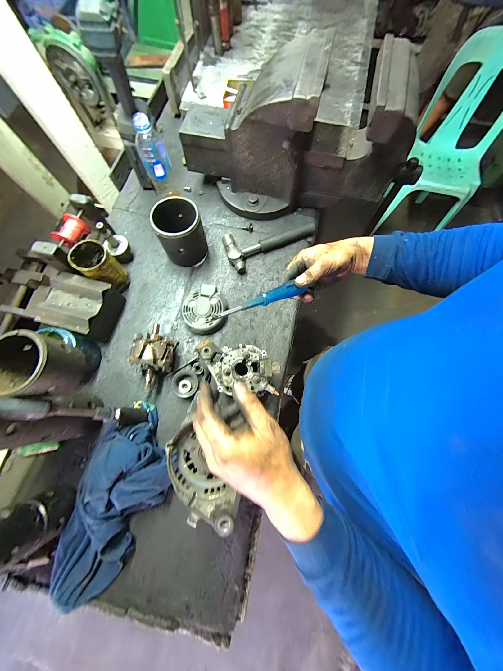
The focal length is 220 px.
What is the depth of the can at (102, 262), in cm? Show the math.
Edge pixels: (75, 244), (122, 292)
Physical span ≈ 15.9 cm
Span in pixels = sqrt((122 - 75)^2 + (292 - 244)^2) = 67 px
Depth = focal length * physical span / span in pixels = 220 * 15.9 / 67 = 52.2 cm
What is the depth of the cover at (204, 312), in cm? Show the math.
Edge pixels: (203, 283), (203, 335)
Physical span ≈ 12.7 cm
Span in pixels = 335 - 283 = 52 px
Depth = focal length * physical span / span in pixels = 220 * 12.7 / 52 = 53.7 cm
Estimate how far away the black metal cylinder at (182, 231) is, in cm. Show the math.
Edge pixels: (168, 197), (191, 267)
Physical span ≈ 18.4 cm
Span in pixels = sqrt((191 - 168)^2 + (267 - 197)^2) = 74 px
Depth = focal length * physical span / span in pixels = 220 * 18.4 / 74 = 54.7 cm
